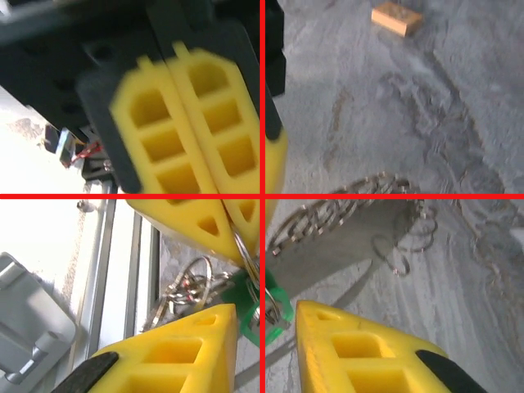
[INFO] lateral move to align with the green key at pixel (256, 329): Left by 4mm.
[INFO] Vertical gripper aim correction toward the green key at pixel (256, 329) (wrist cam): Down.
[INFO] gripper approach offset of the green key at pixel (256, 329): 12mm.
